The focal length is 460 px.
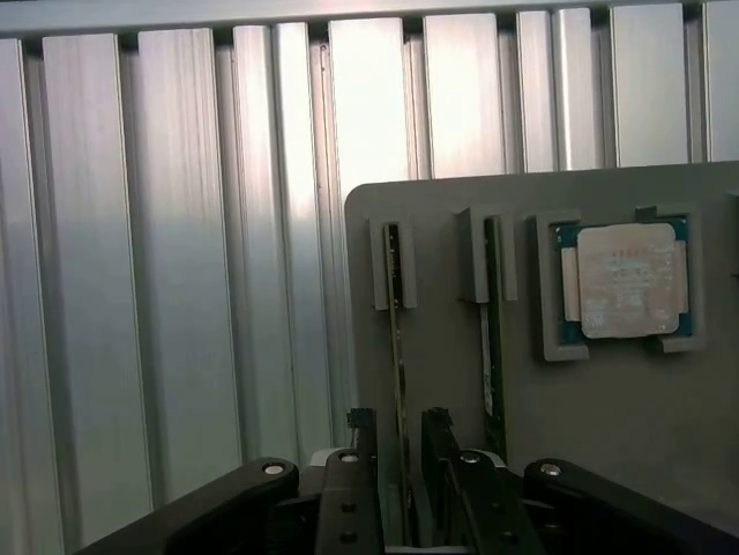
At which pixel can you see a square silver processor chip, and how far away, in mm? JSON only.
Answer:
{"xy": [625, 282], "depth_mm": 173}

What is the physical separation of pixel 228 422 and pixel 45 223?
0.115 metres

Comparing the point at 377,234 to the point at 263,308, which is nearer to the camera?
the point at 377,234

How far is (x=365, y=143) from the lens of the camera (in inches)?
7.56

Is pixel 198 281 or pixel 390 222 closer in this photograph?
pixel 390 222

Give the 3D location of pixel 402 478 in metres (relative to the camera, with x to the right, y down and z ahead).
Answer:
(0.014, 0.077, 0.179)

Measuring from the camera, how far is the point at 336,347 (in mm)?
193

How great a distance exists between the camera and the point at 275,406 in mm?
194

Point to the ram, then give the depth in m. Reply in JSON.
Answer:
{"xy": [398, 346], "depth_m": 0.178}

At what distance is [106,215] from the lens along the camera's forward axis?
0.191 metres

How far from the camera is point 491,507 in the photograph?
0.277 feet

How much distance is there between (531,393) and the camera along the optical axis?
18.6cm

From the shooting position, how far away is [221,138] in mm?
193

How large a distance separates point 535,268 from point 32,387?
8.48 inches

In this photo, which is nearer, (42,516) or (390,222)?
(390,222)

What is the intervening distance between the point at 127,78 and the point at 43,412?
0.483 ft

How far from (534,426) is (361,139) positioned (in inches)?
5.48

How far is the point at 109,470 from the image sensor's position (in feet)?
0.634

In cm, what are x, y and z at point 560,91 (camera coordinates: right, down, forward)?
(8.2, -8.2, 19.3)
